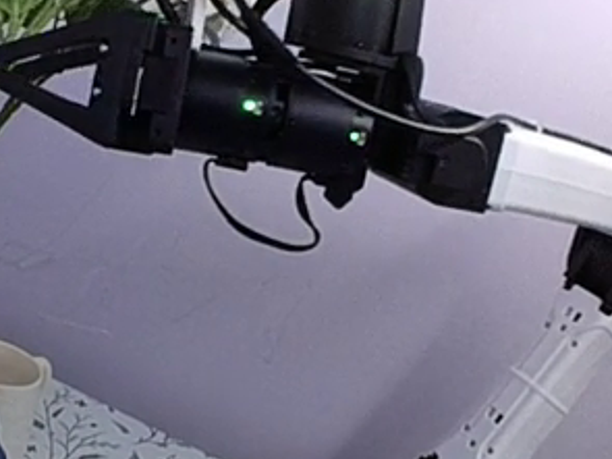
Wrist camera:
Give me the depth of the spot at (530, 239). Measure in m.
0.761 metres
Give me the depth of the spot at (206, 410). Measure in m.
0.808 metres
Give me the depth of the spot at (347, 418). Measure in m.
0.797 metres
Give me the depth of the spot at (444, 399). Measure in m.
0.786 metres
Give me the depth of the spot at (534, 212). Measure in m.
0.453 metres
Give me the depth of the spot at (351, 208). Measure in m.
0.772 metres
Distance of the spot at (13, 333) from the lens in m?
0.819 metres
